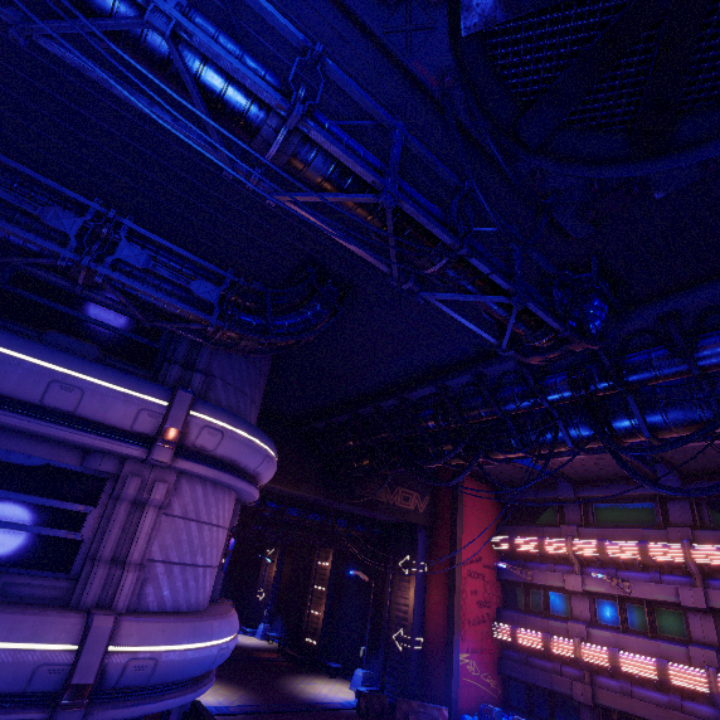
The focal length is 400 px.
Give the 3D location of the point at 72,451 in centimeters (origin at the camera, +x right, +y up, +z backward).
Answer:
(-631, -200, -855)

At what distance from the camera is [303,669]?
25.3m

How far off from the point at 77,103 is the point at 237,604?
148ft

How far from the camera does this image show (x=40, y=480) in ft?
26.9

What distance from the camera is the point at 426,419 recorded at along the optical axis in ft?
50.2

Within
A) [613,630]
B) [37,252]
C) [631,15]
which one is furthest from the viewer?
[613,630]

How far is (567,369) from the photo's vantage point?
11782 millimetres

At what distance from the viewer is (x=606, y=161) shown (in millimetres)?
5866

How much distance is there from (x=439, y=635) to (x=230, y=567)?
30.8 m

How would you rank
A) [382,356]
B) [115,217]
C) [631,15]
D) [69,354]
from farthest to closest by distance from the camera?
[382,356], [69,354], [115,217], [631,15]

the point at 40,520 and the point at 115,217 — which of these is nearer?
the point at 115,217

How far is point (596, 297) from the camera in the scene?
27.7 ft

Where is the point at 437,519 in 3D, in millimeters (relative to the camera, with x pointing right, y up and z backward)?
(4775, -9911, -24831)

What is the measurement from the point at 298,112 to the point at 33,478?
29.4ft

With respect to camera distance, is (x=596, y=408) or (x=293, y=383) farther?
(x=293, y=383)

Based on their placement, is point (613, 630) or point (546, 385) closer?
point (546, 385)

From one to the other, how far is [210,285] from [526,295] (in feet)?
18.8

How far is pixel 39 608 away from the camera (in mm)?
7071

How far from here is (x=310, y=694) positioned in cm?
2060

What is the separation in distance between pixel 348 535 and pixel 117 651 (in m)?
20.6

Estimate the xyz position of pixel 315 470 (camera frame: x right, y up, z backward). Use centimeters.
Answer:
(-237, -582, -2093)

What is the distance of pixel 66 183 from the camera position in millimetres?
8619

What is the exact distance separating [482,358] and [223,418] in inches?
312
